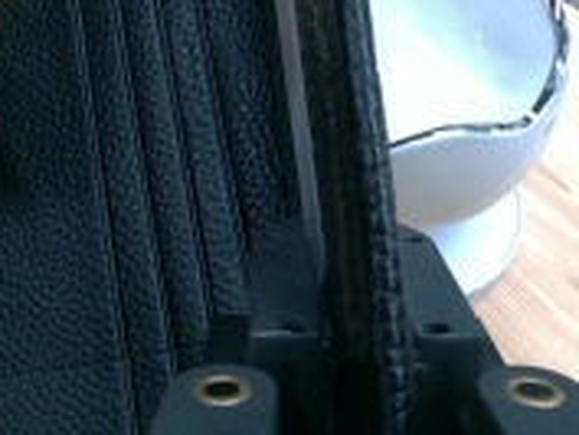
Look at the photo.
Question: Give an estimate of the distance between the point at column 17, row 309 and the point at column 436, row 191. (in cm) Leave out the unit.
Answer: 12.8

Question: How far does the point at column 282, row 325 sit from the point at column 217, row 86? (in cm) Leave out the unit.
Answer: 9.7

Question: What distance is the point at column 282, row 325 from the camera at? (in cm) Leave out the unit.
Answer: 8.1

